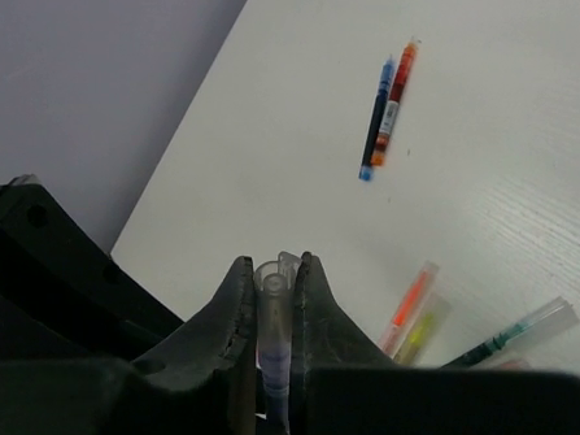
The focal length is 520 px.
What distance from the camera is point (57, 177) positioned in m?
0.72

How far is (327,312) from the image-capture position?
3.90 inches

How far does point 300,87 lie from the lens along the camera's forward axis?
55.2cm

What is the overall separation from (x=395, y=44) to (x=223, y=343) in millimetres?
438

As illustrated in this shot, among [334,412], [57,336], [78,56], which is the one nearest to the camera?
[334,412]

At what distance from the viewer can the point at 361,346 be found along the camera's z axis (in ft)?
0.27

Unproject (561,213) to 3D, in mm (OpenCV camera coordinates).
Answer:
(173, -3, 323)

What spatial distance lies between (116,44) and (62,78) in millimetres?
81

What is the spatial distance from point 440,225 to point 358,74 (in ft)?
0.61

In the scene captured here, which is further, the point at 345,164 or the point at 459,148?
the point at 345,164

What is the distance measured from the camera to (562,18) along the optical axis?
1.175ft

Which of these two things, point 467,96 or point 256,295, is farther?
point 467,96

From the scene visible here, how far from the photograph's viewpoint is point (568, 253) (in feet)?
1.03

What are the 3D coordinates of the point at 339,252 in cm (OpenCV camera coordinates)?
(4.3, 3.0, 44.6)

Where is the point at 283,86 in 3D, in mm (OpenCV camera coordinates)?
(-7, -148, 574)

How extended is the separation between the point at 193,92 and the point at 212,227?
257 mm

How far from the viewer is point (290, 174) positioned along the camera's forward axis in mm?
523

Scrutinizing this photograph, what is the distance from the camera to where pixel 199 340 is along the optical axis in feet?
0.28

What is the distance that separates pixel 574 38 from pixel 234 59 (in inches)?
16.90

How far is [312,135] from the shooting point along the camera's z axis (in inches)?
20.31

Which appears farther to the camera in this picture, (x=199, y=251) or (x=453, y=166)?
(x=199, y=251)

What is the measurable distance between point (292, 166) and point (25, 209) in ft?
1.23

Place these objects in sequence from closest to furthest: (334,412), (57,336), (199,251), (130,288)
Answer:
1. (334,412)
2. (57,336)
3. (130,288)
4. (199,251)
